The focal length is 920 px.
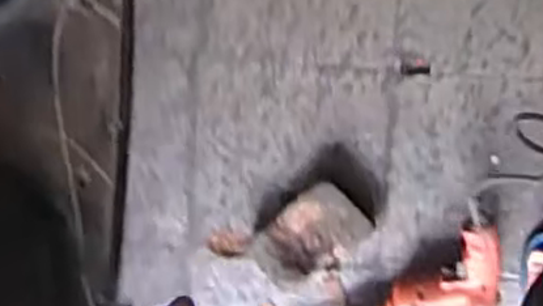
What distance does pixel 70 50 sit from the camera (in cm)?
113.9

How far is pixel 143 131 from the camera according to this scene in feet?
4.83

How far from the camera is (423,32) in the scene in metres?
1.34

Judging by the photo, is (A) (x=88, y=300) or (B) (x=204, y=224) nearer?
(A) (x=88, y=300)

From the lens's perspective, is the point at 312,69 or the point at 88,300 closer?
the point at 88,300

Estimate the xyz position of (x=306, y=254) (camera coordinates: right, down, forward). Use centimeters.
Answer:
(5.4, 15.4, 139.8)

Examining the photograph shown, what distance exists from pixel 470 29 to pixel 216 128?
41.7 centimetres

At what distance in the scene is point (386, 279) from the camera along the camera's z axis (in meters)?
1.43

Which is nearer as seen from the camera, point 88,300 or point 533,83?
point 88,300

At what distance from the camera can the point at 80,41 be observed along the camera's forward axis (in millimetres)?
1130

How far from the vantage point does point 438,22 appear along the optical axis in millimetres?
1329

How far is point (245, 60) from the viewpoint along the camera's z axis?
1.41 metres

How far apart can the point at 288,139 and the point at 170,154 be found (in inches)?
7.62

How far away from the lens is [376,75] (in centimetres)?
136.8

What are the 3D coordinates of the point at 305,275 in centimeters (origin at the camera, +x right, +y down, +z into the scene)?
(5.3, 18.8, 141.6)

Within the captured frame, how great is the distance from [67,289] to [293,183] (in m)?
0.44

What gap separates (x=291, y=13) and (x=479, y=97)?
308mm

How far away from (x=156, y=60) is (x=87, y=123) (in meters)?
0.34

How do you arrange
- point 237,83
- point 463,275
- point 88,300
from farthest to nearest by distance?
point 237,83 → point 463,275 → point 88,300

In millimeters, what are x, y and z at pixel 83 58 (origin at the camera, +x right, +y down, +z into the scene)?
(-228, -115, 1128)

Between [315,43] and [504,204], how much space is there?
0.37 m

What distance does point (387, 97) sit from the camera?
4.493ft

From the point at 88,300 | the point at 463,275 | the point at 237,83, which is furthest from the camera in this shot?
the point at 237,83
